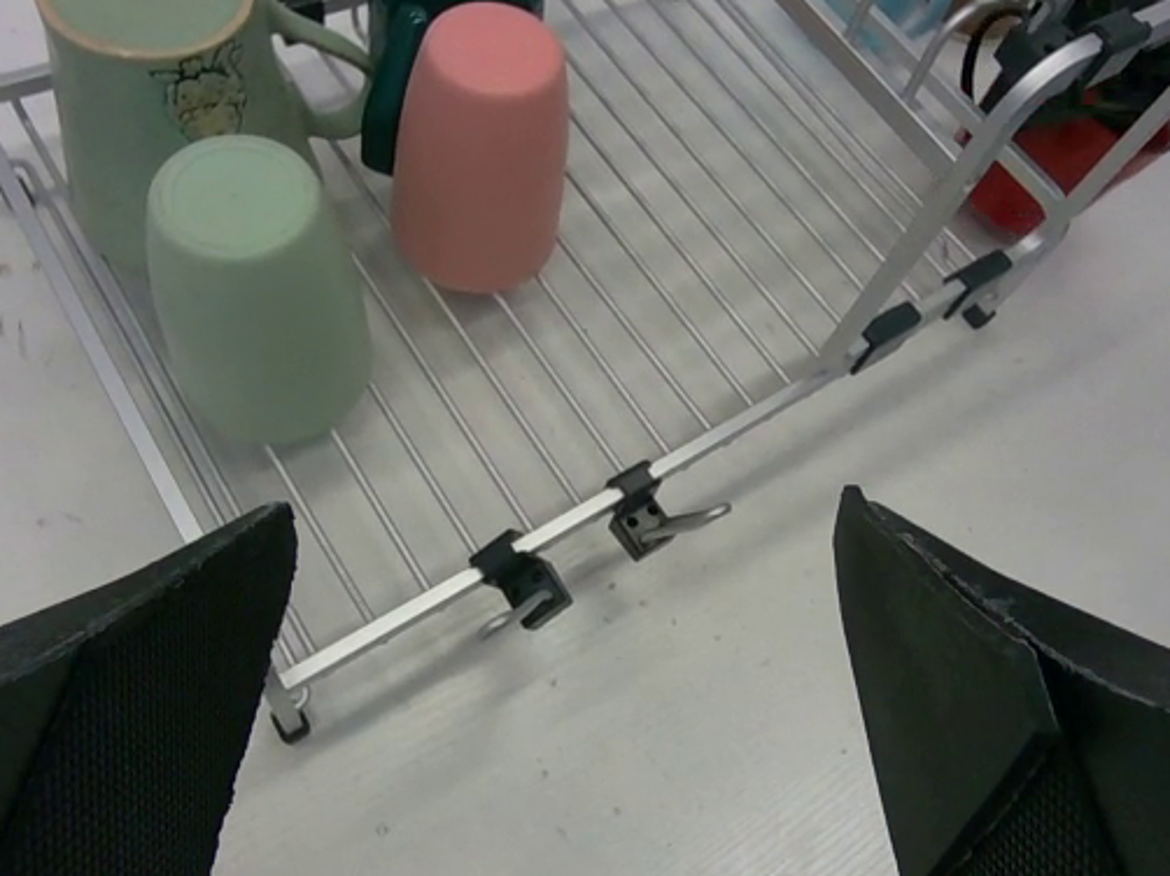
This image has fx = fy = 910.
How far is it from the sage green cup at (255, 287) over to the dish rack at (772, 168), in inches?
Around 13.8 inches.
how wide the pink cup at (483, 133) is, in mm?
I'd put it at 69 millimetres.
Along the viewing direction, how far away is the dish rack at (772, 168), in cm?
The camera is 54.6 centimetres from the dish rack at (772, 168).
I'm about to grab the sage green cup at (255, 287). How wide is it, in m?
Probably around 0.065 metres.
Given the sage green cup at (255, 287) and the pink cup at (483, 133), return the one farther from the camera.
The pink cup, I'd say.
